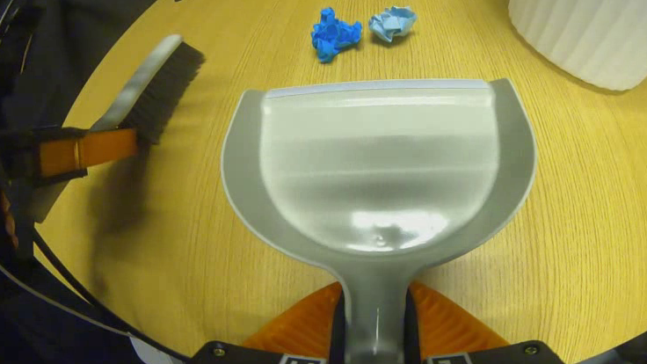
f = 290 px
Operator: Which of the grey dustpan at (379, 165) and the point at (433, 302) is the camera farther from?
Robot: the grey dustpan at (379, 165)
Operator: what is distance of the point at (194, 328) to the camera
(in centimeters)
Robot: 17 cm
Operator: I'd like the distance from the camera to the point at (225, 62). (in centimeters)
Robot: 24 cm
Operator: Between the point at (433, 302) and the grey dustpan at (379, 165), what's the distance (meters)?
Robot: 0.10 m
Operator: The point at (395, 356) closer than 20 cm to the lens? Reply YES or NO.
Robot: YES
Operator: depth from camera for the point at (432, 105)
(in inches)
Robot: 7 in
